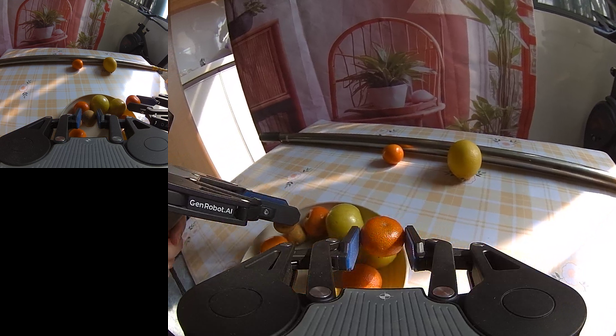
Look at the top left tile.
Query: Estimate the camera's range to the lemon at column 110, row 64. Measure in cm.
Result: 34.8 cm.
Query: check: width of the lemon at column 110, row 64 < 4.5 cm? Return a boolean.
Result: False
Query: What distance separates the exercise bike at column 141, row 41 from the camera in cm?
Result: 99.7 cm.
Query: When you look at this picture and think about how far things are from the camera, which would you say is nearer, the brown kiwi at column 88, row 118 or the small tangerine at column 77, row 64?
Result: The brown kiwi.
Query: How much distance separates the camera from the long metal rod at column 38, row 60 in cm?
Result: 31.6 cm.
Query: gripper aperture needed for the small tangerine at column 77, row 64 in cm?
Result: 3.9 cm.
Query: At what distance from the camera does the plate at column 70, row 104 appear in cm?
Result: 21.2 cm.
